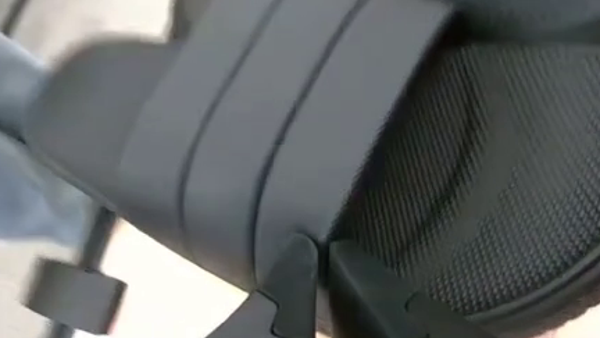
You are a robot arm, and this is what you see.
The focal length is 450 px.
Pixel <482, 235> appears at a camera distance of 11.7 centimeters.
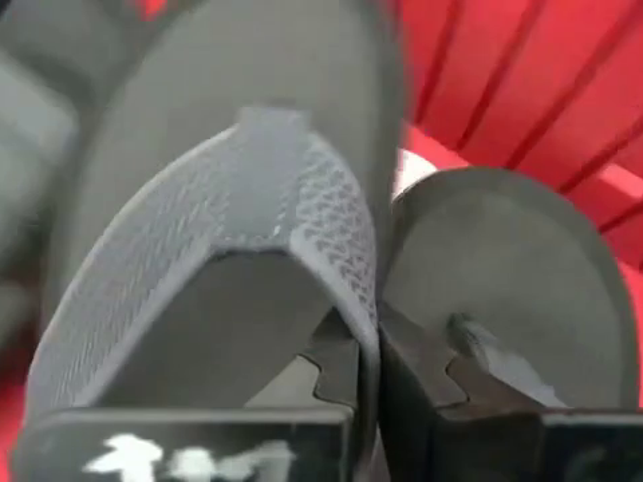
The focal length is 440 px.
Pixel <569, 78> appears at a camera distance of 18.3 centimeters.
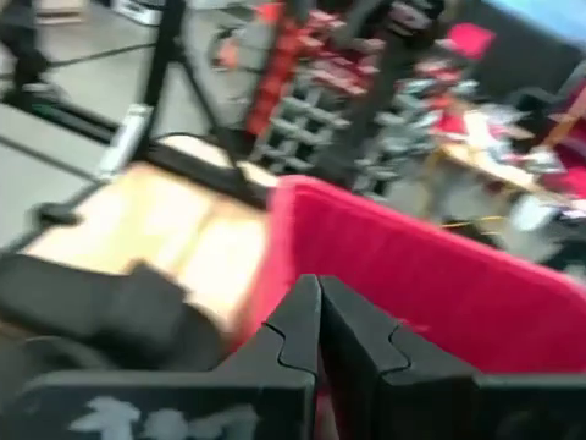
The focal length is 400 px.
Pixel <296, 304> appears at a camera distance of 8.3 centimeters.
